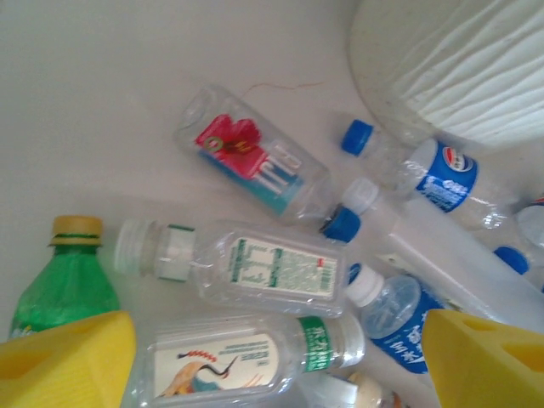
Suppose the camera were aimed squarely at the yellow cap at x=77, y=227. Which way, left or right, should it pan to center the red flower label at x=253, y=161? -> Right
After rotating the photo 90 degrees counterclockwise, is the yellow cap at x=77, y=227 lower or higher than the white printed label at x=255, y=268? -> Lower
